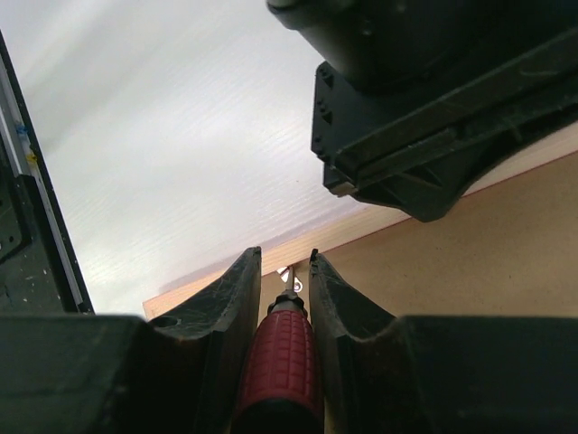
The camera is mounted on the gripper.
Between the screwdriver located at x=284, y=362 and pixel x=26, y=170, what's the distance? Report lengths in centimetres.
They're about 37.7 centimetres apart.

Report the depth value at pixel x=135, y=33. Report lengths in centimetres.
Roughly 30.1 centimetres.

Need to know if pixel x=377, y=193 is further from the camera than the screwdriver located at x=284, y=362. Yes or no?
Yes

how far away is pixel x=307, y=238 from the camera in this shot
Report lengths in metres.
Somewhere near 0.232 metres.

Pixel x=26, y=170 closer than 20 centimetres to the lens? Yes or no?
No

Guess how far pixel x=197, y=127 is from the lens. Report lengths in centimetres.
It's about 27.4 centimetres away.

